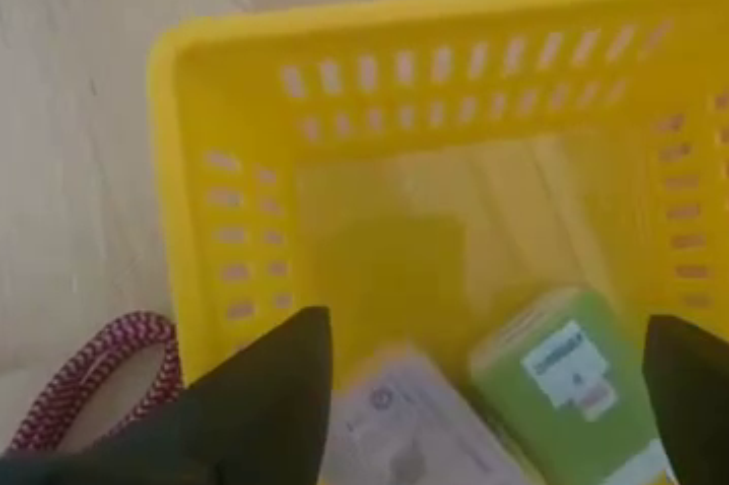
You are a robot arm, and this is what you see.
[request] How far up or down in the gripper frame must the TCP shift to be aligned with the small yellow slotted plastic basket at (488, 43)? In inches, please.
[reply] 1.8 inches up.
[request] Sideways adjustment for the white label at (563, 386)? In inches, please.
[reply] 0.5 inches right.
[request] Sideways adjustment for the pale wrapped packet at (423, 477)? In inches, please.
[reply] 0.5 inches left.
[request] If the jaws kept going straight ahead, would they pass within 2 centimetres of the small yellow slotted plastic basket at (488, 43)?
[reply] No.
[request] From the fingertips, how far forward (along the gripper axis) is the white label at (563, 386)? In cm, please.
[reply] 1.4 centimetres.
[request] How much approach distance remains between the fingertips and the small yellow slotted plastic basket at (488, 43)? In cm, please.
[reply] 3.0 centimetres.
